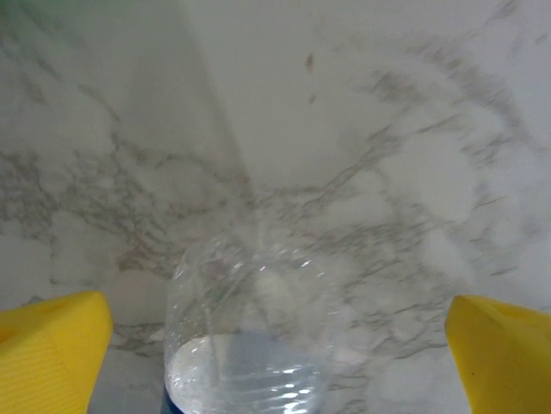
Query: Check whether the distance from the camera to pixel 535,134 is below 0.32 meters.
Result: Yes
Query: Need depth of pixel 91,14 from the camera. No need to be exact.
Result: 0.13 meters
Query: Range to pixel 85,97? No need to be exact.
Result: 0.13 meters
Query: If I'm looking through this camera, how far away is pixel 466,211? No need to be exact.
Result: 0.18 meters
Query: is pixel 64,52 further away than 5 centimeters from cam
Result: Yes
